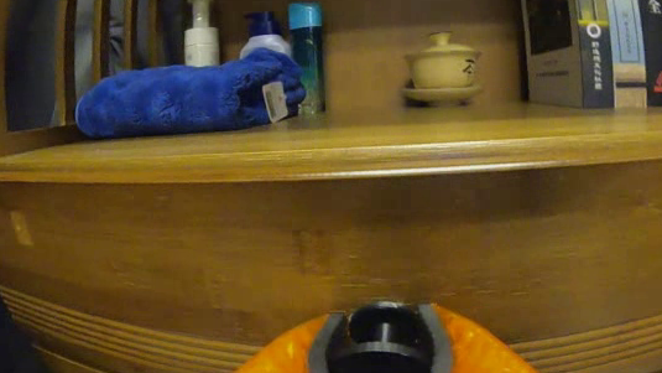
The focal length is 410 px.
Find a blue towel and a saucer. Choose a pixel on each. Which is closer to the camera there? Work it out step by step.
Blue towel: pixel (176, 98), depth ≈ 28.4 cm
Saucer: pixel (428, 94), depth ≈ 44.5 cm
Comparison: 28.4 < 44.5
Closer: blue towel
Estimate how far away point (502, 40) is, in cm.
52.7
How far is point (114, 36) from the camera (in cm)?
35.3
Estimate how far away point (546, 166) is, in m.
0.137
